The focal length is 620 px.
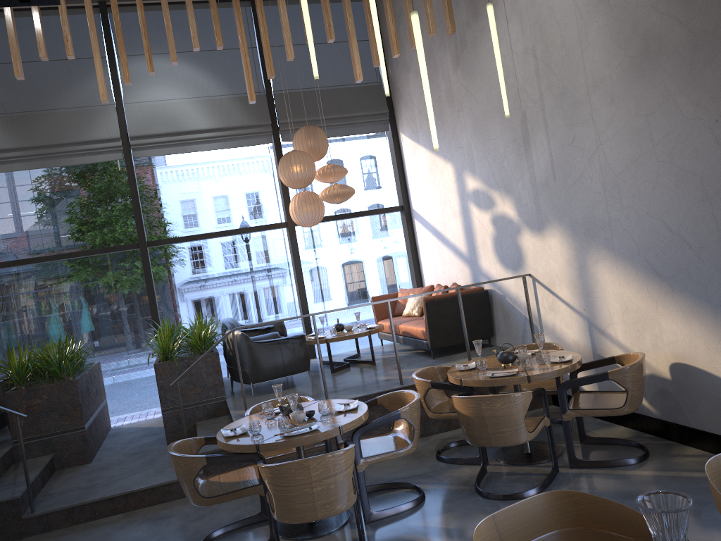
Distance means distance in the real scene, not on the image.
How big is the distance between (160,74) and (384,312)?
4634 millimetres

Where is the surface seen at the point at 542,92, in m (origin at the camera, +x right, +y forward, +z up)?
(1.71, 5.86, 1.67)

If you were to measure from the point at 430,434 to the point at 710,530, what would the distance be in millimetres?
2970

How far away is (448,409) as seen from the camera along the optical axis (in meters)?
5.37

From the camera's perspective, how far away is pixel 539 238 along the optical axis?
6304mm

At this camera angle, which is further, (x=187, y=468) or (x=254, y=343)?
(x=254, y=343)

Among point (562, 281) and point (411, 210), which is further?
point (411, 210)

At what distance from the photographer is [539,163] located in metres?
6.09

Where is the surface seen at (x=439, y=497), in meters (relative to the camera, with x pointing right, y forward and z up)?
(0.58, 4.57, -1.66)

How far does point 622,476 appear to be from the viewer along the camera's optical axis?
4.41 meters

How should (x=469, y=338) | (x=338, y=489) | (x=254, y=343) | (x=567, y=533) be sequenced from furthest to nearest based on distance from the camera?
(x=469, y=338) > (x=254, y=343) > (x=338, y=489) > (x=567, y=533)

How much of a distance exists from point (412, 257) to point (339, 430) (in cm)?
571

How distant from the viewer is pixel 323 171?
816cm

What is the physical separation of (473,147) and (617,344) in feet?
9.76

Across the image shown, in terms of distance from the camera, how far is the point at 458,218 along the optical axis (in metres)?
8.05

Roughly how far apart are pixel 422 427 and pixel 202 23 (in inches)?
253

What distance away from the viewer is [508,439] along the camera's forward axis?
14.0ft

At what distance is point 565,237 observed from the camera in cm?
588

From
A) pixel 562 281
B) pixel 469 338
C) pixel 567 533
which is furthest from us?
pixel 469 338

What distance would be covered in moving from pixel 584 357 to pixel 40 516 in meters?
4.99

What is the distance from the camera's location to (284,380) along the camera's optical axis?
25.1 ft

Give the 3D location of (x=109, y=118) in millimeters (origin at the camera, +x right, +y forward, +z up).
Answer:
(-3408, 8478, 2060)

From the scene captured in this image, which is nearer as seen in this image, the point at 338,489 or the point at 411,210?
the point at 338,489
